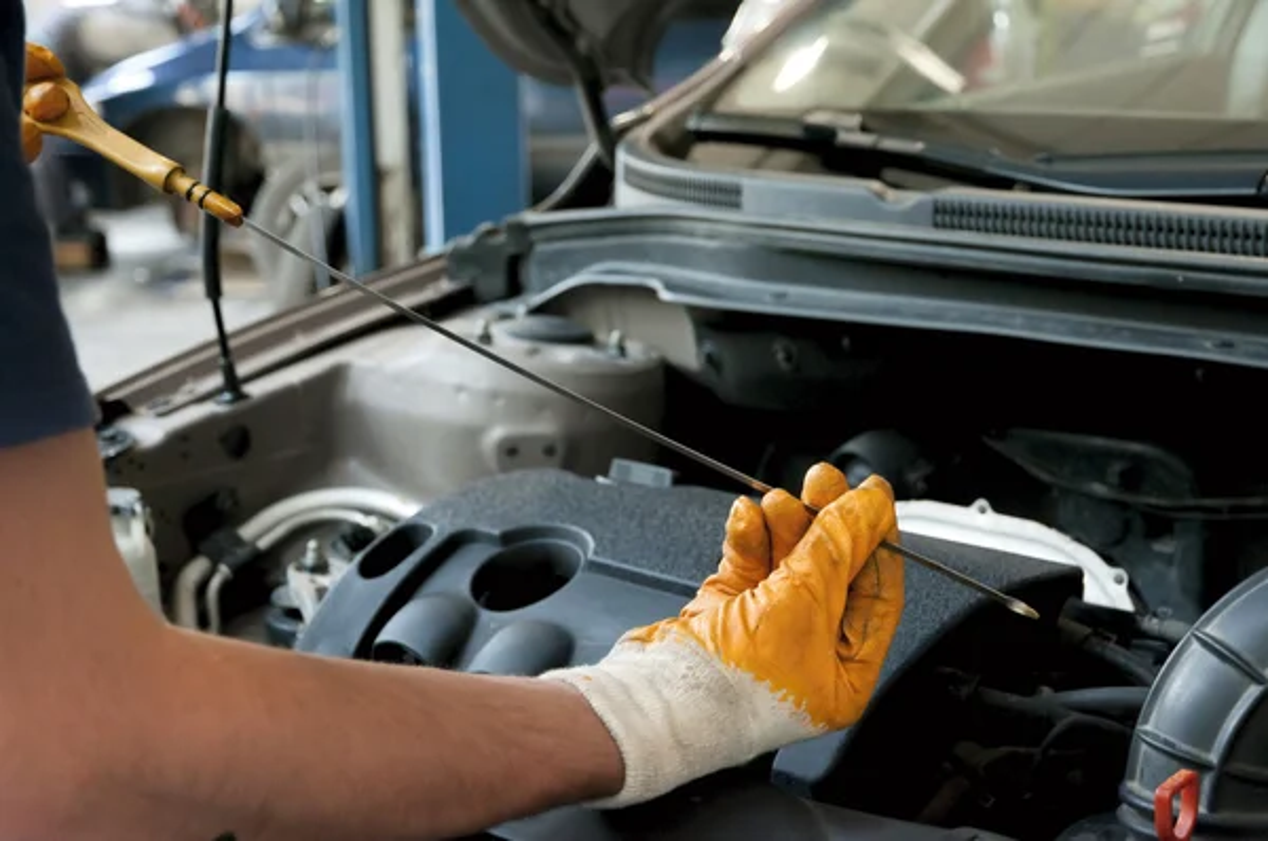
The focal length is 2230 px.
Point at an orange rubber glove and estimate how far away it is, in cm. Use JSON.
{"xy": [755, 639], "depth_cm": 95.1}
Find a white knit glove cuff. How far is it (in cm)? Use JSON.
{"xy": [681, 715], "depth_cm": 94.1}
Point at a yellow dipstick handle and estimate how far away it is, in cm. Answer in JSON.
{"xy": [117, 146], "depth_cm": 103.1}
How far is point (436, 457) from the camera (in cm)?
137.4
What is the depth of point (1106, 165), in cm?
124.6
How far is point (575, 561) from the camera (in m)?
1.157
